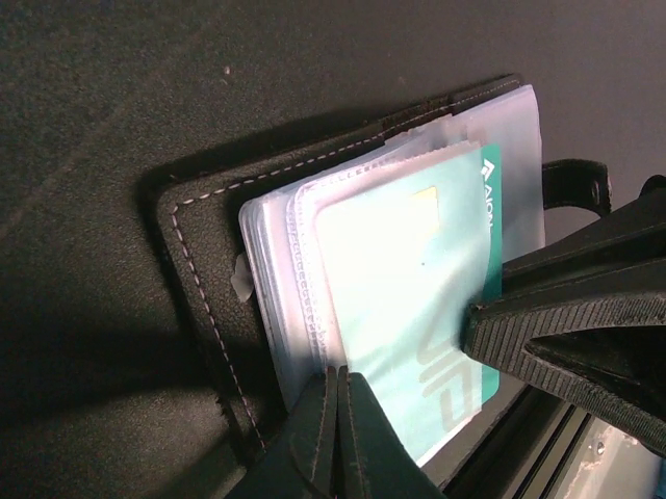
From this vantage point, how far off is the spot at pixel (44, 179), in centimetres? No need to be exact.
6
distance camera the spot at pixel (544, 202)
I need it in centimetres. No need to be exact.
17
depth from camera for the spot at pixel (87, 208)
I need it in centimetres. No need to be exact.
7
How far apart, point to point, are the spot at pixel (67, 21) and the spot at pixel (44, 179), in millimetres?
24
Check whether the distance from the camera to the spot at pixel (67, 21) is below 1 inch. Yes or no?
No
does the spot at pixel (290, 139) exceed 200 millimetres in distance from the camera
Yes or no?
No
